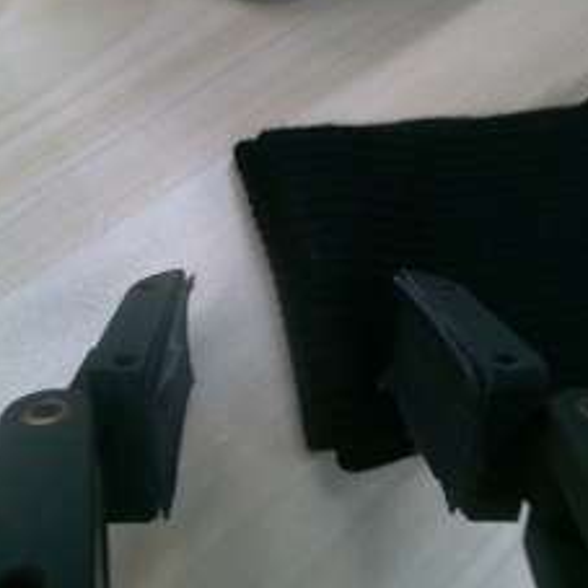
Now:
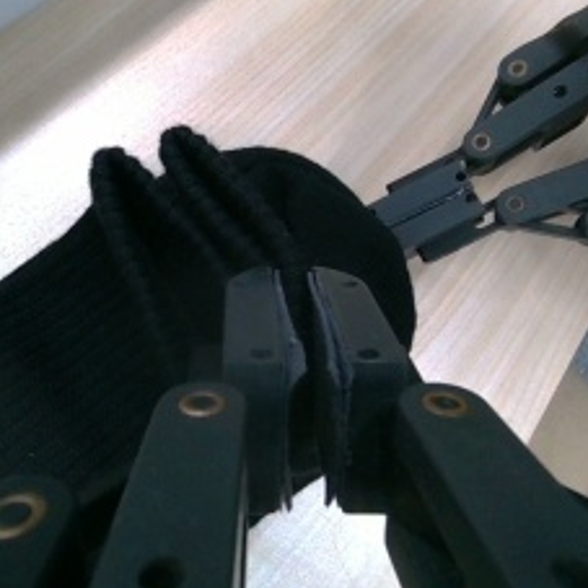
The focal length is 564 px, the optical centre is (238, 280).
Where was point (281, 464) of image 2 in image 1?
on the gripper
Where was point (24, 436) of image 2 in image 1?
[537, 228]
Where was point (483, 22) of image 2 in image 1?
out of view
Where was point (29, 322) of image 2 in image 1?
[526, 136]
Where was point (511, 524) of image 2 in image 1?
on the gripper
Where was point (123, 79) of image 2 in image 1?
out of view
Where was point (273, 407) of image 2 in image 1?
on the gripper
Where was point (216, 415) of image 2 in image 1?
on the gripper
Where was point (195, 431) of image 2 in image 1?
on the gripper
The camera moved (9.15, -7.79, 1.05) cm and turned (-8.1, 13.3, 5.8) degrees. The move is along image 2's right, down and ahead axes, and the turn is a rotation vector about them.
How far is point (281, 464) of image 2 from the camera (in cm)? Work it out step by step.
In image 1: it moves with the camera, so can't triangulate
Estimated depth ≈ 7.8 cm
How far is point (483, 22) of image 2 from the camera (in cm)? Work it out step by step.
In image 1: out of view, so can't triangulate
Estimated depth ≈ 23.8 cm
